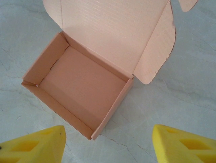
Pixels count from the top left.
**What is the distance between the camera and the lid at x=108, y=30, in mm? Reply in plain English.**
From the lens, the lid at x=108, y=30 is about 165 mm away.

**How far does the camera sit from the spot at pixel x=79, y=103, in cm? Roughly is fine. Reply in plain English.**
The range from the camera to the spot at pixel x=79, y=103 is 23 cm.

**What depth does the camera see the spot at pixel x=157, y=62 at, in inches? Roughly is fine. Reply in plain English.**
Seen from the camera, the spot at pixel x=157, y=62 lies at a depth of 5 in.

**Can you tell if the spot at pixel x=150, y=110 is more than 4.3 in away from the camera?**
yes

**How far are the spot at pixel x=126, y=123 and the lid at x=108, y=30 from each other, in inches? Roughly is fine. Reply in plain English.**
The direct distance between the spot at pixel x=126, y=123 and the lid at x=108, y=30 works out to 6 in.

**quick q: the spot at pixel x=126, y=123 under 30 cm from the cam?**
yes

